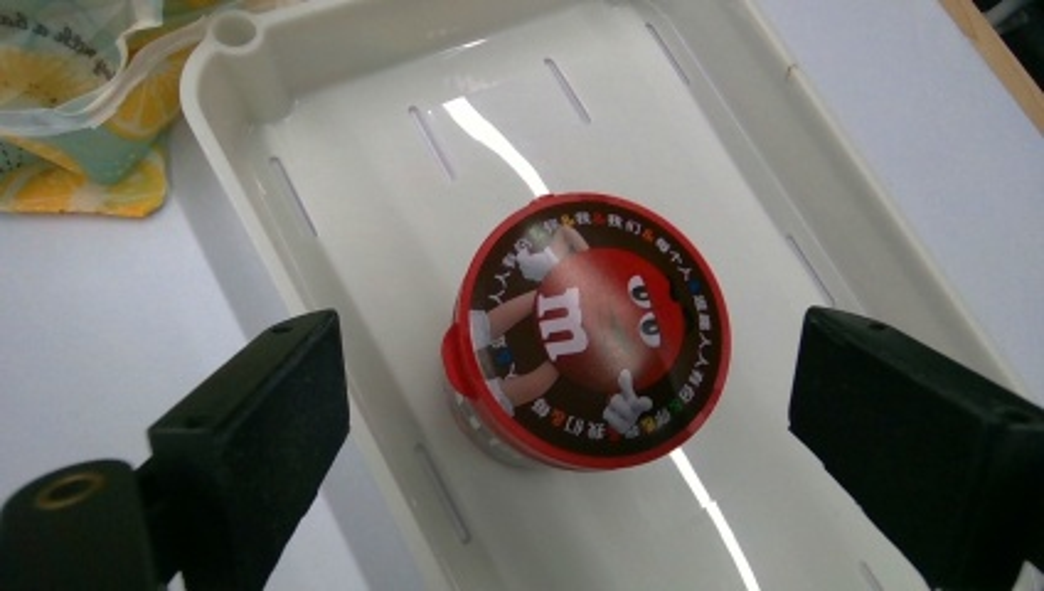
true width of the red lid at pixel column 584, row 345	63 mm
the red lid at pixel column 584, row 345 depth from viewpoint	115 mm
Euclidean the red lid at pixel column 584, row 345–the white tray at pixel column 390, row 116	137 mm
